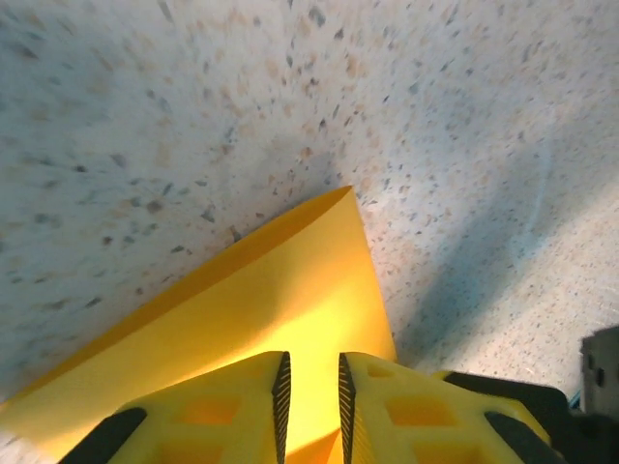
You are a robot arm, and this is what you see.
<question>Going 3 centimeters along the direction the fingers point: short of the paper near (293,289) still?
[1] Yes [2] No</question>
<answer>[2]</answer>
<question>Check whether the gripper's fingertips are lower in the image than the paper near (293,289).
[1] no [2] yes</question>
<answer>[2]</answer>
